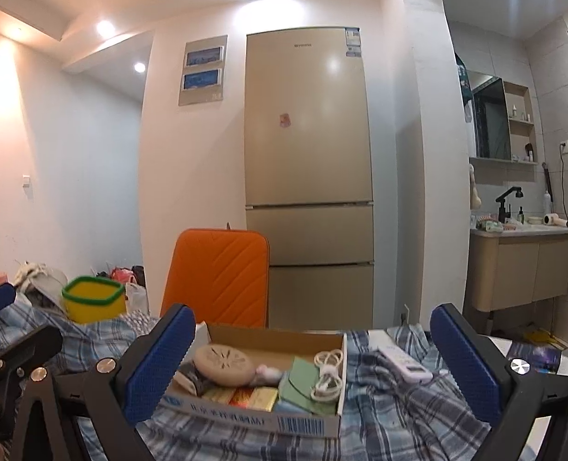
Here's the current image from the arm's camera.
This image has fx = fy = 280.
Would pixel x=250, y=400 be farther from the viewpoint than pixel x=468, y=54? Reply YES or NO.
NO

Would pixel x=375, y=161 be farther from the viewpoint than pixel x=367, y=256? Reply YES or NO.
YES

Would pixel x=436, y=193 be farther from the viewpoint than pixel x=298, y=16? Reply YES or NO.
NO

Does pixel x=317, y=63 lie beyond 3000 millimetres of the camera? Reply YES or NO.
NO

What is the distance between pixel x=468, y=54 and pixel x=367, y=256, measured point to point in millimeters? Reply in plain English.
Roughly 1668 millimetres in a straight line.

